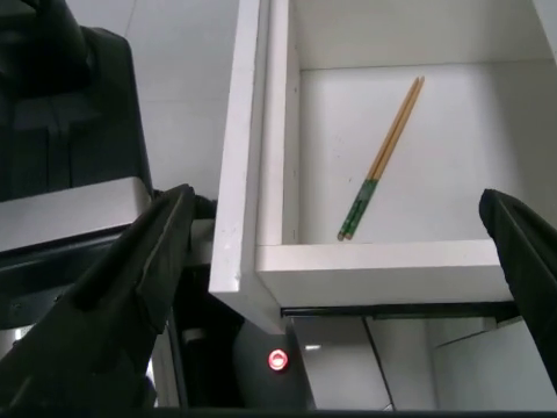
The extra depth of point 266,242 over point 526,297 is 170 mm.
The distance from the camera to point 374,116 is 455 mm.
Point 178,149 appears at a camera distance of 946 mm.
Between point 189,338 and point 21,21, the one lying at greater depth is point 189,338.
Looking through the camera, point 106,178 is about 374 mm away.
